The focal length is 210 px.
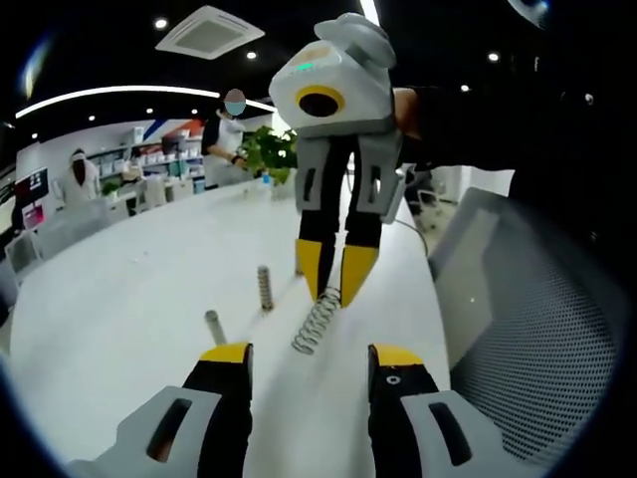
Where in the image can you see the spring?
(317,323)

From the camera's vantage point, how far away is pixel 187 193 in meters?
2.714

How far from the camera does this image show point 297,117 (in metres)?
0.122

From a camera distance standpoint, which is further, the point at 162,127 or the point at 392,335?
the point at 162,127

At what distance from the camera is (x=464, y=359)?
0.166 meters

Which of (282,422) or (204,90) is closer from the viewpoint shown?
(282,422)

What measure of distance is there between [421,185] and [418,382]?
323.7 cm

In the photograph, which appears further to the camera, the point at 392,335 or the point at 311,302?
the point at 311,302

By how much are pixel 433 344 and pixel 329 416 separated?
13.6cm

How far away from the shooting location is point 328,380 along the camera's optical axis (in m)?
0.159

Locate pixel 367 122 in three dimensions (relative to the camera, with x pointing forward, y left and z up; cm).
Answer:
(12.1, -3.5, 8.3)

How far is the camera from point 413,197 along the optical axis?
2782 mm

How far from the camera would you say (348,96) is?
0.314 feet

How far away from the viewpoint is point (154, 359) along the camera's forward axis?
0.497ft

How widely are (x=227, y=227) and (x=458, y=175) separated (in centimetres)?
423.8

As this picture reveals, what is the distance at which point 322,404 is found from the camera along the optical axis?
0.137 m

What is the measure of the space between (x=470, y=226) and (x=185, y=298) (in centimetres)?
45.4

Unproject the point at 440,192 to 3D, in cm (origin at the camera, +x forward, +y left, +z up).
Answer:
(292.6, -202.6, 88.6)
